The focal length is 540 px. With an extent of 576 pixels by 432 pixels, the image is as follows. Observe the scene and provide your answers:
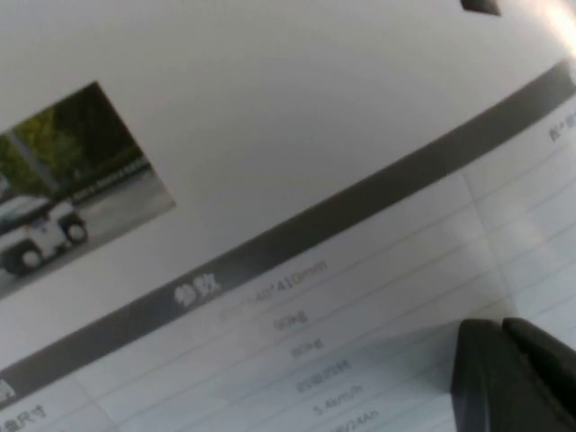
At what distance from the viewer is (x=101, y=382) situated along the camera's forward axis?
4.02 inches

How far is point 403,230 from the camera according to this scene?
10.4cm

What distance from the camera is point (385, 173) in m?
0.100

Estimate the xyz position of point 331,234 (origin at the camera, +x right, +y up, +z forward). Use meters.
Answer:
(0.009, -0.002, 0.102)

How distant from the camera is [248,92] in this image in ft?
0.310

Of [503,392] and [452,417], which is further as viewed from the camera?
[452,417]

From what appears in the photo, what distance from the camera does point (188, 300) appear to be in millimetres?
101

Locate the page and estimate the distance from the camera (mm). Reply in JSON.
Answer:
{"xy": [297, 180], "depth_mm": 98}

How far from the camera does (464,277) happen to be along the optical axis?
0.108 m

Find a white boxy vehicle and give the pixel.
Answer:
(40, 238)

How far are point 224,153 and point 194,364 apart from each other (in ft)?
0.133

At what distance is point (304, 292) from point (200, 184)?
0.028m

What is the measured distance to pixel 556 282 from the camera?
0.112 meters

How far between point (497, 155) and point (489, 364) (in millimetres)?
38

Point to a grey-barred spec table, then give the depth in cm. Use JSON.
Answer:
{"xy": [270, 261], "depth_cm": 10.1}

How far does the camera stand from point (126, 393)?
0.339 ft

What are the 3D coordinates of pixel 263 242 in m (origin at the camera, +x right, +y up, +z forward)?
(-0.004, -0.004, 0.100)
